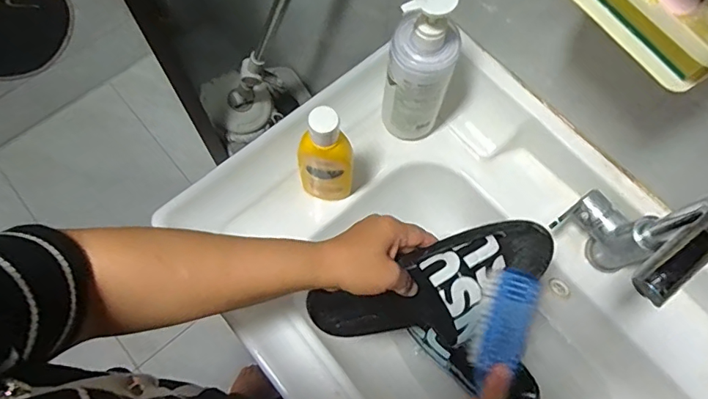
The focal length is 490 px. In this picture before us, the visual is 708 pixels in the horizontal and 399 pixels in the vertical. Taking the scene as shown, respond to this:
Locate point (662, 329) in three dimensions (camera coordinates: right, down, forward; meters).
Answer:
(0.397, 0.167, 0.633)

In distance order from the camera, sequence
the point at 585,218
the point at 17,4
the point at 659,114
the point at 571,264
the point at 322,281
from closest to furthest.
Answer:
1. the point at 322,281
2. the point at 659,114
3. the point at 585,218
4. the point at 571,264
5. the point at 17,4

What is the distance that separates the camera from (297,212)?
0.673 metres

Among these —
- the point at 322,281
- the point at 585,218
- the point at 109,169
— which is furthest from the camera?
the point at 109,169

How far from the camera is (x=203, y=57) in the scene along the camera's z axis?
5.256 ft

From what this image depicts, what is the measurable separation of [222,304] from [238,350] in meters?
1.047

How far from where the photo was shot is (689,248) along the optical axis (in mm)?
375

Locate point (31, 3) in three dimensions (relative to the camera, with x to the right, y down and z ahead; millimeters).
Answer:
(-1228, -746, 1872)

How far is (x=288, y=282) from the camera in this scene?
0.423 metres

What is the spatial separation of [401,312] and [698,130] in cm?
35.4

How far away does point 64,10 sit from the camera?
6.168ft

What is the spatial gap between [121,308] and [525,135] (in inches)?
21.08

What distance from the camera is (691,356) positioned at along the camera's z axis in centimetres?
61.7

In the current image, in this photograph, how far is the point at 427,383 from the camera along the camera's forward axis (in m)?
0.683

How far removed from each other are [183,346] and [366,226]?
42.92 inches

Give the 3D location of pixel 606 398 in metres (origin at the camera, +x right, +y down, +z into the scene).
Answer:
(0.337, 0.266, 0.657)

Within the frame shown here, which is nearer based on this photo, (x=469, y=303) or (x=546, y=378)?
(x=469, y=303)

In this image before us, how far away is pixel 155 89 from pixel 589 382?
1.529m

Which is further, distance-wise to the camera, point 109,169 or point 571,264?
point 109,169

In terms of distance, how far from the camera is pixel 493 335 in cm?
42.7

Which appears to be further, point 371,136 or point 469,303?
point 371,136

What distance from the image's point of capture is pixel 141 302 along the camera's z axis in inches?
15.06

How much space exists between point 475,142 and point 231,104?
0.731 metres
